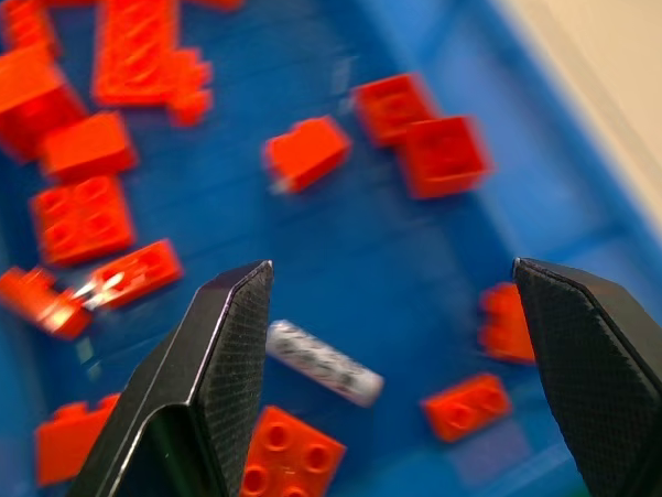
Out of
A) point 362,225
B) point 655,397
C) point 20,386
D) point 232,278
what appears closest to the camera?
point 655,397

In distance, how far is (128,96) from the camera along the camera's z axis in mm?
198

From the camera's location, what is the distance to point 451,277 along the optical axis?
0.19 meters

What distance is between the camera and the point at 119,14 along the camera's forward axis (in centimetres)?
21.0

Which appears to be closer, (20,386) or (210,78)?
(20,386)

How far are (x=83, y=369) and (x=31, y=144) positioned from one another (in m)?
0.10

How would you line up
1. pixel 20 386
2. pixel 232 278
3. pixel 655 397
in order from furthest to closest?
pixel 20 386
pixel 232 278
pixel 655 397

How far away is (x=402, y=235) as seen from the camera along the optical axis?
0.19m

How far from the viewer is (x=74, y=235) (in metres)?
0.17

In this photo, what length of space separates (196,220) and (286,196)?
4.1cm

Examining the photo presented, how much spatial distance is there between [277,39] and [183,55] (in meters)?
0.05

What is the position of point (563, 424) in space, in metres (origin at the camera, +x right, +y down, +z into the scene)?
(0.044, 0.033, 0.081)

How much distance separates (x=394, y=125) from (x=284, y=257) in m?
0.08

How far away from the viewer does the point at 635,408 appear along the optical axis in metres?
0.06

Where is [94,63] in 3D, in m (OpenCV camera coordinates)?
(-0.116, -0.091, 0.210)

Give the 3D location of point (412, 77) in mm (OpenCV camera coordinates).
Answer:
(40, -84, 213)

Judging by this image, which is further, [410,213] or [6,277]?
[410,213]

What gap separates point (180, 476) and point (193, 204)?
0.14 m

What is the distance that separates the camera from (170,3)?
221mm

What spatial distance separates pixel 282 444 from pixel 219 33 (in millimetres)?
198

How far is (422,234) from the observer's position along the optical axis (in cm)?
19.5

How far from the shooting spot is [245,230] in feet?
0.62
